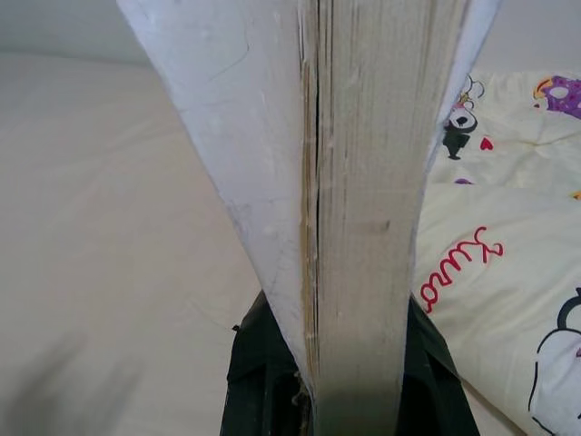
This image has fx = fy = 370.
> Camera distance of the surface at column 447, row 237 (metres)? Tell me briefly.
I'd say 0.367 m.
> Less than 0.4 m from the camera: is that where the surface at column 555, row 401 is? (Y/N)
Y
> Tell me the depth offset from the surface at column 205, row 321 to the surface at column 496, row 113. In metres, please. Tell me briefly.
The surface at column 496, row 113 sits 0.222 m further back.
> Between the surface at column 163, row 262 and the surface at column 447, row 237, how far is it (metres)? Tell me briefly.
About 0.351 m.
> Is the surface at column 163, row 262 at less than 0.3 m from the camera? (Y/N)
N
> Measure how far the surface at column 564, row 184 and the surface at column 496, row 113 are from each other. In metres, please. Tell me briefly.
~0.194 m
